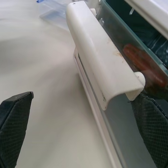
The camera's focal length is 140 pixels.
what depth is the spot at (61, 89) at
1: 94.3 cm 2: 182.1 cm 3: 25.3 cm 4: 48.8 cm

3

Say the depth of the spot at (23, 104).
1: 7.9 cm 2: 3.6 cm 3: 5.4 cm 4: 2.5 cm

1

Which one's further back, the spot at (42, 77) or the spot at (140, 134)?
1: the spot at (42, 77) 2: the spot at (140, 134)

1

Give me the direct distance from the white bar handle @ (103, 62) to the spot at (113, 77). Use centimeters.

1.1 cm.

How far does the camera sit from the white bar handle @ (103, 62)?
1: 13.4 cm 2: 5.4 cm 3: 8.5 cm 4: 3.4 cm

3

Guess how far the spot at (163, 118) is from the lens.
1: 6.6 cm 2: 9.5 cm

1

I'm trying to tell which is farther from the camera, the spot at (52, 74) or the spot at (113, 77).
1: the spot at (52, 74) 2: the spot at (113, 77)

1

